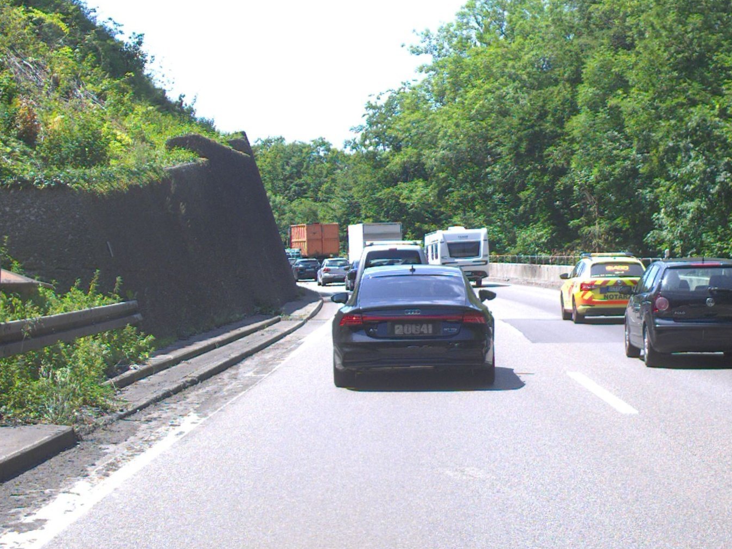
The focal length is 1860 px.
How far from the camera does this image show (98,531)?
1050 centimetres

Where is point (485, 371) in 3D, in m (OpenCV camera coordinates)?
(1.31, 1.06, 20.32)

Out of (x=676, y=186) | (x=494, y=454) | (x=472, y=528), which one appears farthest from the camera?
(x=676, y=186)

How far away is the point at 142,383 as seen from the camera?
68.9ft

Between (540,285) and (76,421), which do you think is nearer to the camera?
(76,421)

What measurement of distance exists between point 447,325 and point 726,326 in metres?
5.07

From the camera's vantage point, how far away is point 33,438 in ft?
47.6

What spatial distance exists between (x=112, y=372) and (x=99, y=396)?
66.0 inches

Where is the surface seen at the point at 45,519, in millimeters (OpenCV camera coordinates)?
(-1881, 1429, 10969)

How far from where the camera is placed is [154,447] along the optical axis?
15.3 metres

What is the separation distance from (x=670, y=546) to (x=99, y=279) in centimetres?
1595

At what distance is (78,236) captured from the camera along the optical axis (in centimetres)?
2501

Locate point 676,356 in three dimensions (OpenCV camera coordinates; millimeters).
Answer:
(4021, 1046, 23946)

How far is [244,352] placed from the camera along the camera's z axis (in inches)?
1134

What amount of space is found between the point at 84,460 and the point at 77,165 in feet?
56.2

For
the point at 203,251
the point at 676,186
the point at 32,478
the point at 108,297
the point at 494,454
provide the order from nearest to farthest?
1. the point at 32,478
2. the point at 494,454
3. the point at 108,297
4. the point at 203,251
5. the point at 676,186

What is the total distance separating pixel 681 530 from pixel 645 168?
61640 millimetres

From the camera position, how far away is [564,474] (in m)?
12.9

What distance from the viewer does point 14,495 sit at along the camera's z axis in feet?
39.3

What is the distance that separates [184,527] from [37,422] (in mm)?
4562

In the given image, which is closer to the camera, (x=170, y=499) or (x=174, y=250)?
(x=170, y=499)

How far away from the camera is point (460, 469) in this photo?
44.1 feet

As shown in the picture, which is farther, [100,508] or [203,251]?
[203,251]
